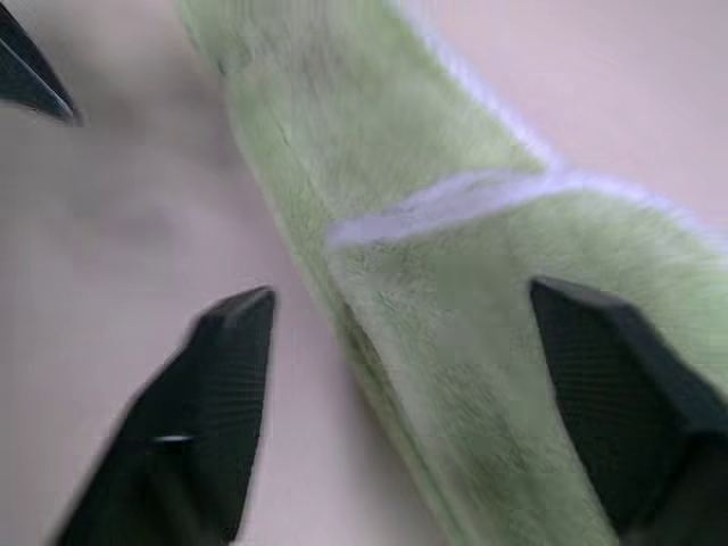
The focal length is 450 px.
### Need depth of pixel column 683, row 363 from the camera.
2.6 inches.

### Which of the cloth seen at column 455, row 320 and pixel column 257, row 82 is at the greater distance from the camera?
Pixel column 257, row 82.

### What's the camera depth reading for pixel column 560, row 312?
3.5 inches.

### farther from camera: pixel column 452, row 109 or pixel column 571, row 436?
Pixel column 452, row 109.

### how far is the cloth seen at column 455, row 320 from pixel column 334, row 304 in real life
1.7 inches.

